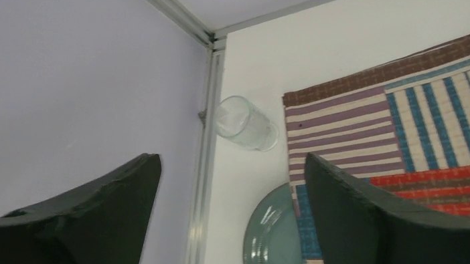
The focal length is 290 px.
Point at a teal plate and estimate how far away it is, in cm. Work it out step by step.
Location: (272, 241)
Edges: (246, 231), (298, 231)
Apparent size = 298 − 246 = 52 px
Physical size ≈ 8.2 cm
Distance = focal length × physical size / apparent size = 290 × 8.2 / 52 = 45.7 cm
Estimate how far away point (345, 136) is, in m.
0.441
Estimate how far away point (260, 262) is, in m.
0.442
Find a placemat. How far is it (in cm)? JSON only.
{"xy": [408, 122], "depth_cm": 39.9}
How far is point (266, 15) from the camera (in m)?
0.608
